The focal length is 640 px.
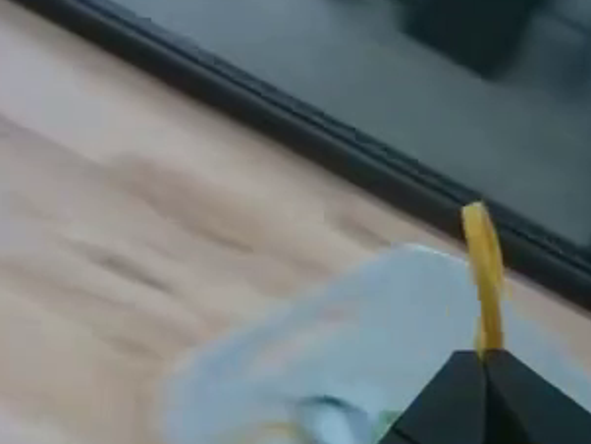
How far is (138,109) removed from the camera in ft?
1.370

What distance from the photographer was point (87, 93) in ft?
1.363

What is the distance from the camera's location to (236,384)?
0.943 ft

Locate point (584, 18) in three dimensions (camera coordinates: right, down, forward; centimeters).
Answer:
(116.6, -83.2, 249.0)

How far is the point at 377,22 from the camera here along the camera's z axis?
8.894 ft

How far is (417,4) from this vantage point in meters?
2.685

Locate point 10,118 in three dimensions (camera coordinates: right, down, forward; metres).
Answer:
(-0.149, -0.054, 0.381)

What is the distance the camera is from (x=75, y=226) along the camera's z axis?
1.097ft

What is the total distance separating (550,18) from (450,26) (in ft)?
1.353

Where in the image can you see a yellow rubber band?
(476, 272)

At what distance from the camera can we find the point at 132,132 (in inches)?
15.68

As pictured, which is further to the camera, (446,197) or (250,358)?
(446,197)

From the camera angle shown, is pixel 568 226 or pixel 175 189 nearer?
pixel 175 189

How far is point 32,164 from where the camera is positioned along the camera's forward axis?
35.9cm

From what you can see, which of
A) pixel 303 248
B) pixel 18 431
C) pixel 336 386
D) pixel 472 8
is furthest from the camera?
pixel 472 8

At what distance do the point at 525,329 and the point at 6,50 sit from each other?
0.349m

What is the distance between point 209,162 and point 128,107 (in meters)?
0.062

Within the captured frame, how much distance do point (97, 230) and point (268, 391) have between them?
0.389ft
